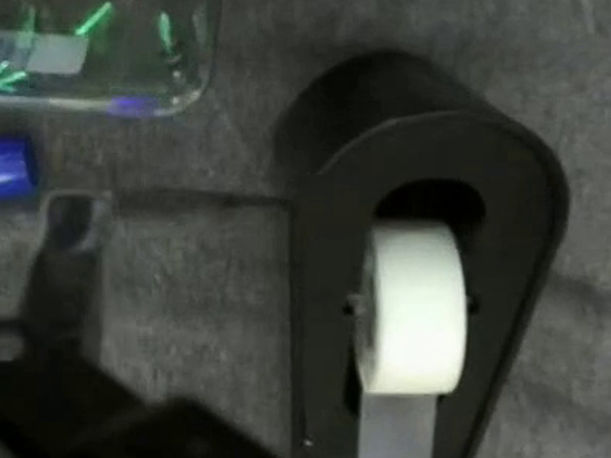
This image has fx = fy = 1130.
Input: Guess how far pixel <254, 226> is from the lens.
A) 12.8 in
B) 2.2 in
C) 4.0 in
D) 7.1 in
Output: A
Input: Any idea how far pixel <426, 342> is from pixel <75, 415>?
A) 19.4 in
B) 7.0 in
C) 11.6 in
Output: B
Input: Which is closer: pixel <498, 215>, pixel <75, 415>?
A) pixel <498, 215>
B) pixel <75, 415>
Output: B
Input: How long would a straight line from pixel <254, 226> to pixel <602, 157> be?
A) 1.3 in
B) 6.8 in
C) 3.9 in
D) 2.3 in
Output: C
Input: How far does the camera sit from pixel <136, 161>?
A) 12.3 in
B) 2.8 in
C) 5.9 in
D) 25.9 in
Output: A
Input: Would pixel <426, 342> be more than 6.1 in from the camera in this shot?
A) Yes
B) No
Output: A
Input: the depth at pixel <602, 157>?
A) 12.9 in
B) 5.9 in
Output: A
